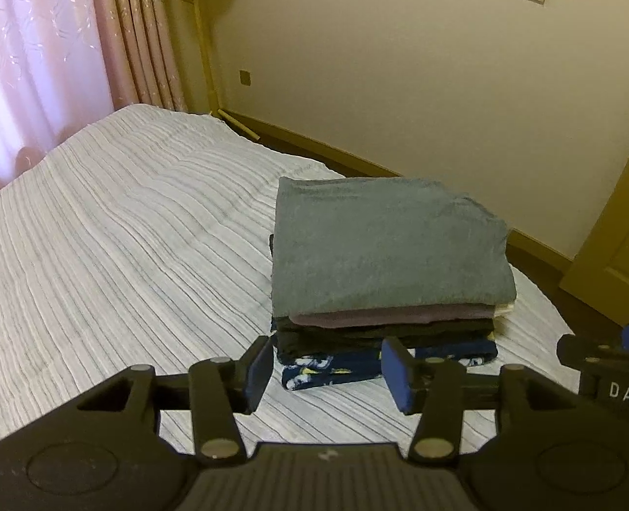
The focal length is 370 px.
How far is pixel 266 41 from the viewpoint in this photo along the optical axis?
55.91 inches

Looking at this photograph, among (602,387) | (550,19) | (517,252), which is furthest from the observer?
(517,252)

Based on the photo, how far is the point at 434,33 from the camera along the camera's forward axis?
103.3 centimetres

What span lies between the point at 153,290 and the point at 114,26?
131.6cm

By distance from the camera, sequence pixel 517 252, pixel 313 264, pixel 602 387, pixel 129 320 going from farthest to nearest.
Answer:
pixel 517 252 > pixel 129 320 > pixel 313 264 > pixel 602 387

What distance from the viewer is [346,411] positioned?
1.514ft

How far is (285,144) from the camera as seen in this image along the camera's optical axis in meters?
1.729

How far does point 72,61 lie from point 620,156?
82.90 inches

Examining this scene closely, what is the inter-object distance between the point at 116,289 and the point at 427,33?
118.8 centimetres

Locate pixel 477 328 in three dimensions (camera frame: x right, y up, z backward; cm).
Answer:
(21.1, -9.4, -43.7)

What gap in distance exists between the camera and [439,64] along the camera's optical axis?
1097mm

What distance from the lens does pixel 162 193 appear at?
2.499 feet

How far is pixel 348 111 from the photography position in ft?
4.770

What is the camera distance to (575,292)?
1.163m

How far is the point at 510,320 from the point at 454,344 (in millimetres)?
137

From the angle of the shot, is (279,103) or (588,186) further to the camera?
(279,103)

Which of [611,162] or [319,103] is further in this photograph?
[319,103]

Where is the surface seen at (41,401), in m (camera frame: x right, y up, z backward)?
(-0.470, -0.241, -0.463)

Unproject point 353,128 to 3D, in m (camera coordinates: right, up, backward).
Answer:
(0.163, 0.541, -1.495)

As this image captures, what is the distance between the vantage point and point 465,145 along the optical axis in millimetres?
1244

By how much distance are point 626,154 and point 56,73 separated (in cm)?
216.4

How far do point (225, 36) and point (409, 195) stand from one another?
1.525 metres

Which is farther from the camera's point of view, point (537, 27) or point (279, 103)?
point (279, 103)
